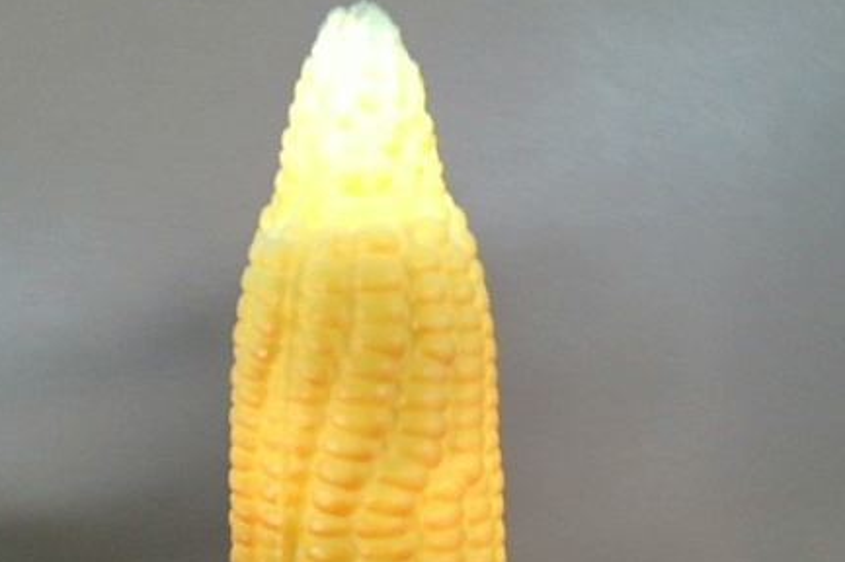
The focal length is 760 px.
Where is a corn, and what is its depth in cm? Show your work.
Position in the image: (369, 551)
Opposite edges: (230, 430), (495, 425)
Size in the image = √((495 - 230)² + (430 - 425)²) = 265 px
Physical size ≈ 4.2 cm
Depth = focal length · physical size / size in the image = 760 · 4.2 / 265 = 12.0 cm
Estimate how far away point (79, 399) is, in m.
0.371
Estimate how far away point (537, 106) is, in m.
0.319
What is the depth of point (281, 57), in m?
0.323
